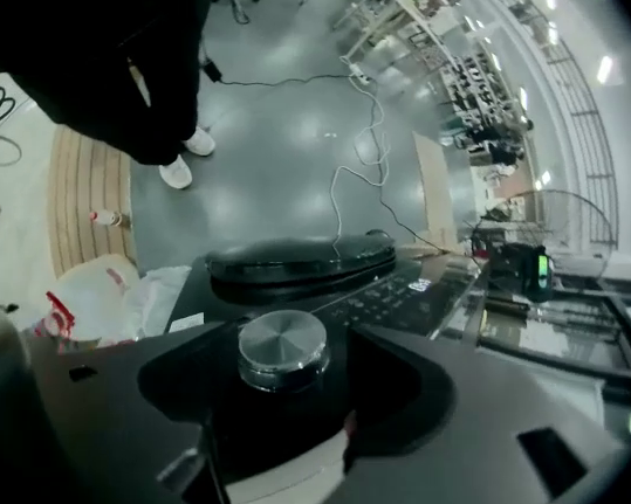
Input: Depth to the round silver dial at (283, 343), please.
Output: 9.2 centimetres.
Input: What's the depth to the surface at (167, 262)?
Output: 80.0 centimetres.
